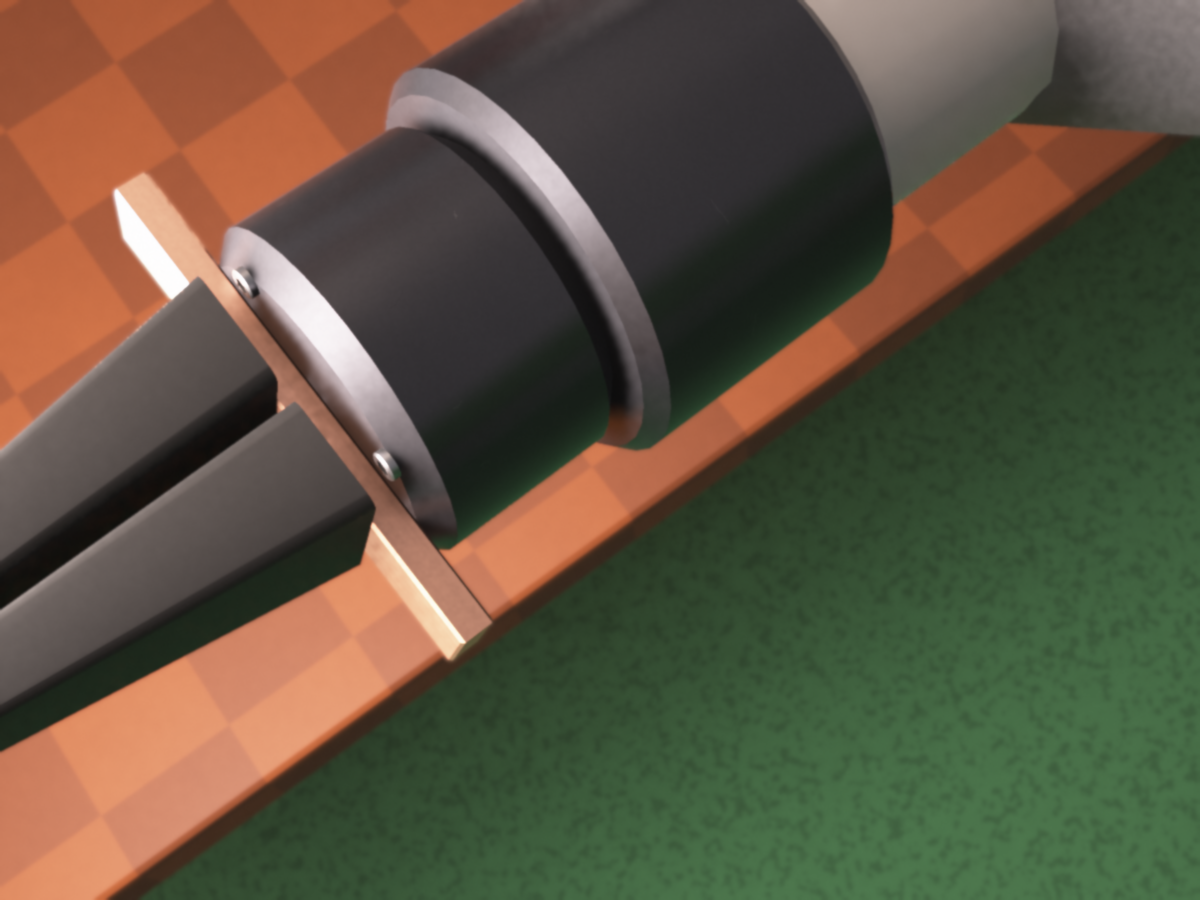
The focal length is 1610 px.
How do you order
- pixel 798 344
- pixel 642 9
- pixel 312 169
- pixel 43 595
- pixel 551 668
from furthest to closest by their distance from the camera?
1. pixel 551 668
2. pixel 312 169
3. pixel 798 344
4. pixel 642 9
5. pixel 43 595

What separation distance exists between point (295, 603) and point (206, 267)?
365 millimetres

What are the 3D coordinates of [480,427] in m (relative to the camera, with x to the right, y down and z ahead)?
(-0.017, -0.003, 0.232)

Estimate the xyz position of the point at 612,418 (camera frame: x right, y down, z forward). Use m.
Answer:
(0.002, -0.005, 0.263)

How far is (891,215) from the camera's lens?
0.259 metres

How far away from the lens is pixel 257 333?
0.797ft

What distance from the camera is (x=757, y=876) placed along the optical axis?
3.889 ft

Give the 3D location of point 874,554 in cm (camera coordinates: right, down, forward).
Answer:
(21.5, 8.2, 126.3)

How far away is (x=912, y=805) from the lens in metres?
1.195

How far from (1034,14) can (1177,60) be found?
28 millimetres

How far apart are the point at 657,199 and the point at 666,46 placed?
25mm

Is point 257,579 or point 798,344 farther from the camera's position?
point 798,344

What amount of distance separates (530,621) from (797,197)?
1038 mm

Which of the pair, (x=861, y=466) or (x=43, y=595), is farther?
(x=861, y=466)

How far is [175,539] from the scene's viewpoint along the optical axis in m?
0.223

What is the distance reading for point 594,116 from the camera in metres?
0.234

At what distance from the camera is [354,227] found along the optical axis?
0.757 feet

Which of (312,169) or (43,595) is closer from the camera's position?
(43,595)

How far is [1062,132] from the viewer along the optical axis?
2.098 ft

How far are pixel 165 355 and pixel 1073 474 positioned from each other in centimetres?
113.3

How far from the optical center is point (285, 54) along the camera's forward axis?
679mm

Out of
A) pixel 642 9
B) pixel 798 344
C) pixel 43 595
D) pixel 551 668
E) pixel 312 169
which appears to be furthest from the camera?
pixel 551 668

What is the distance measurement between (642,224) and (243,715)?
15.62 inches
